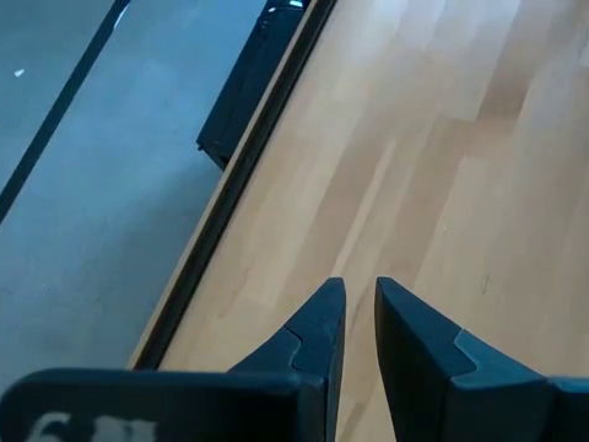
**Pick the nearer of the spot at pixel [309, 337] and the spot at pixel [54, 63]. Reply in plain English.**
The spot at pixel [309, 337] is nearer.

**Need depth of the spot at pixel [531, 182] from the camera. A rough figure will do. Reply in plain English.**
Around 18 inches.

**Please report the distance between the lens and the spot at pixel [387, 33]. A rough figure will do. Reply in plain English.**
22 inches from the camera.

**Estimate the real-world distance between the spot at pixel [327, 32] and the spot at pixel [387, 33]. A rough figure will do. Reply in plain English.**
I'd say 3 inches.

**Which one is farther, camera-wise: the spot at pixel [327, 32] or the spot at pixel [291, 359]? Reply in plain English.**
The spot at pixel [327, 32] is more distant.

